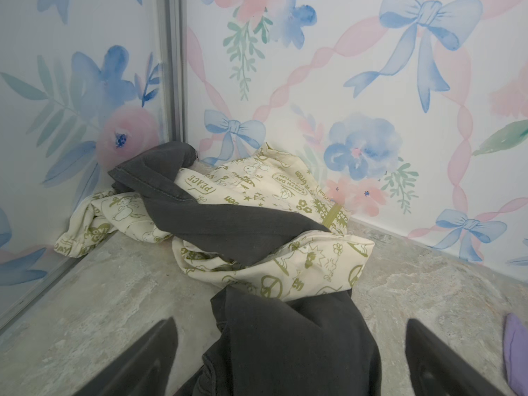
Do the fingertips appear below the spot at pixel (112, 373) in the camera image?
no
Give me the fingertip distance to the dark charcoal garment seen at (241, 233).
203mm
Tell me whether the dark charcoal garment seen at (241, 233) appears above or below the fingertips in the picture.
above
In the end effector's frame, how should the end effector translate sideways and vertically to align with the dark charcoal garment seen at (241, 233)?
56mm to the left / 79mm down
